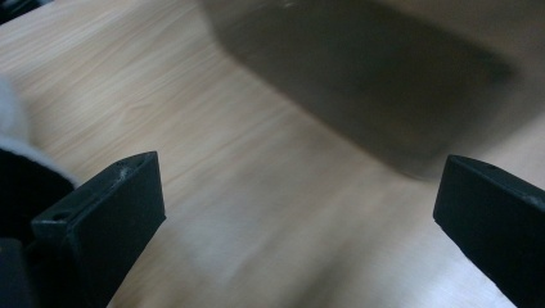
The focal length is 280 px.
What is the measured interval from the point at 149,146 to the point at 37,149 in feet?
0.254

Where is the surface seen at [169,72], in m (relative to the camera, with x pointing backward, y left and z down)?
(-0.209, 0.078, -0.061)

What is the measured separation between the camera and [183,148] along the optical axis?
0.173m

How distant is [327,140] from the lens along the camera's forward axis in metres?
0.167

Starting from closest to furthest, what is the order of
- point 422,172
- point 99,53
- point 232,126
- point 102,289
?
point 102,289 < point 422,172 < point 232,126 < point 99,53

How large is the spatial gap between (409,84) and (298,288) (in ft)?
0.474

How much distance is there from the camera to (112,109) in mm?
194

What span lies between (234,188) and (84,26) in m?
0.220

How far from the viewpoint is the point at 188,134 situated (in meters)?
0.178

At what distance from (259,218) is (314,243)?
3.1 centimetres

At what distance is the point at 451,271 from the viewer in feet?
0.414

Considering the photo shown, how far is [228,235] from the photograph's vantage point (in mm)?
143

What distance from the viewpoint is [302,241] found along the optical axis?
0.139 meters

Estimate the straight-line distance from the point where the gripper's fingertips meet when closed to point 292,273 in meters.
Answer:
0.053

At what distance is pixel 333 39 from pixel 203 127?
0.391 ft

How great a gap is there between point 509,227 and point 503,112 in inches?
5.47

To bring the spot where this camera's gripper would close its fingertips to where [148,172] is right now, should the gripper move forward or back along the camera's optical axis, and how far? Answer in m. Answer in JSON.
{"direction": "back", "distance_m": 0.032}

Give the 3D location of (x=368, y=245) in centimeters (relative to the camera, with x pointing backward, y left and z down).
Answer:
(-13.5, -4.6, 4.5)

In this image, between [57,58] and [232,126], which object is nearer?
[232,126]

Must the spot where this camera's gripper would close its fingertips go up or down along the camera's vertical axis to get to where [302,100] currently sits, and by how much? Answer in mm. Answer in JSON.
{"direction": "up", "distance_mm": 43}

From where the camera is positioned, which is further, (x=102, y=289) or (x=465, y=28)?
(x=465, y=28)

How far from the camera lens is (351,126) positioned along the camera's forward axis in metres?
0.170

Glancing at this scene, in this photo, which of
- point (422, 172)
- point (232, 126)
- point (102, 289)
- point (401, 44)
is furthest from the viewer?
point (401, 44)

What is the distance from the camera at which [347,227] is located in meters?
0.140

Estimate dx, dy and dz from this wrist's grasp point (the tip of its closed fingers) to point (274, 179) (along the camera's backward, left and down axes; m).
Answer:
(-0.044, 0.009, 0.006)

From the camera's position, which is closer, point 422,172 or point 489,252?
point 489,252

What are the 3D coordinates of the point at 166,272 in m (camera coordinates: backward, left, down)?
(-0.137, 0.052, 0.058)
